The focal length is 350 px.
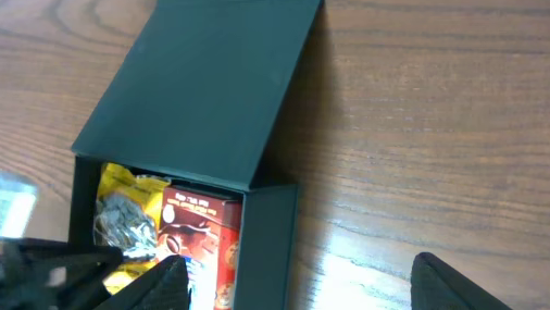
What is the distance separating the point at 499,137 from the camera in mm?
234

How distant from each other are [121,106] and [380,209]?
0.253 meters

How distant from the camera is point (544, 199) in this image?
22.1 cm

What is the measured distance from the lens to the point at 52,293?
27.2 cm

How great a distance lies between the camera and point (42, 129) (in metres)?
0.513

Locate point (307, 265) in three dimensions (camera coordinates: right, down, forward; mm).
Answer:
(28, 97, 307)

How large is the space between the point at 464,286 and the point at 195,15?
35.6cm

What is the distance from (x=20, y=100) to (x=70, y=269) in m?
0.379

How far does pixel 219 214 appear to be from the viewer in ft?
0.825

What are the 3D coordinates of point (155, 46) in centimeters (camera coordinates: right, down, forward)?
(-12.0, -11.0, 36.2)

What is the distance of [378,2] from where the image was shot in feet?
0.905

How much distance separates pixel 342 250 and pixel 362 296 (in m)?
0.039

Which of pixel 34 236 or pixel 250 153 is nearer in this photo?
pixel 250 153

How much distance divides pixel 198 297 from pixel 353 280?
0.403 ft

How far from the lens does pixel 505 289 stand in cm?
23.2

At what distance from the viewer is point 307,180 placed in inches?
12.10

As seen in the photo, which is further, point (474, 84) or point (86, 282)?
point (86, 282)

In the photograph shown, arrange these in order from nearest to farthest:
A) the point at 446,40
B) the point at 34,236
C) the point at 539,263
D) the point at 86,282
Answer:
the point at 539,263 < the point at 446,40 < the point at 86,282 < the point at 34,236

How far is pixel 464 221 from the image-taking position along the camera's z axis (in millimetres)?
245

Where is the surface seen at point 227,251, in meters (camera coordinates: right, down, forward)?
(-0.033, 0.069, 0.255)

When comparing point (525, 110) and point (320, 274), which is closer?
point (525, 110)

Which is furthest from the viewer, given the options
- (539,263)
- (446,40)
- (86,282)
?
(86,282)

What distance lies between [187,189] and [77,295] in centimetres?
12.8
